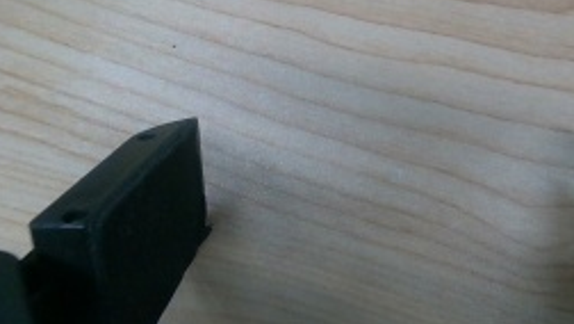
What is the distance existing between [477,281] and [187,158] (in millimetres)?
58

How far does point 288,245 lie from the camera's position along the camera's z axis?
0.332 ft

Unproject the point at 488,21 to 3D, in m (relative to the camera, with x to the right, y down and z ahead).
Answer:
(0.050, -0.035, 0.117)

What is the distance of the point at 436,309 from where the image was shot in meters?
0.092

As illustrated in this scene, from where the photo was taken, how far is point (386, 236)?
0.099 m

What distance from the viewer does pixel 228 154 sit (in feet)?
0.364

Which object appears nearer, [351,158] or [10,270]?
[10,270]

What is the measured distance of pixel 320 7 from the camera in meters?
0.124

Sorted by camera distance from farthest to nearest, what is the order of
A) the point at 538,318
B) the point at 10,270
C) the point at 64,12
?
the point at 64,12 → the point at 538,318 → the point at 10,270

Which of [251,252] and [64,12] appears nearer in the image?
[251,252]

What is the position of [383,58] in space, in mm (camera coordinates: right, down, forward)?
(23, -25, 116)

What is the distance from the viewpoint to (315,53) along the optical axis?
4.68 inches

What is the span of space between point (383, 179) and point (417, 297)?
0.025 meters

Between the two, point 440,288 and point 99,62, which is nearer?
point 440,288

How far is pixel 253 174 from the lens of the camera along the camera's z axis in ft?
0.355

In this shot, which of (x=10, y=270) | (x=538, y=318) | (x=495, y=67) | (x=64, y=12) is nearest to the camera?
(x=10, y=270)

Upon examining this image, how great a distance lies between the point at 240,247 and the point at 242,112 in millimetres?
31

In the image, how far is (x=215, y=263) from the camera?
10.2 cm

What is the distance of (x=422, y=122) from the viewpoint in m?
0.108

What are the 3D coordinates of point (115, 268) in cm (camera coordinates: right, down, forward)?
(-2.1, 1.3, 6.6)

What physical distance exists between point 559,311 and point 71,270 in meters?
0.082

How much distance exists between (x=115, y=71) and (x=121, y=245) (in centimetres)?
6.8

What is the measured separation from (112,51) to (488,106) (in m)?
0.091
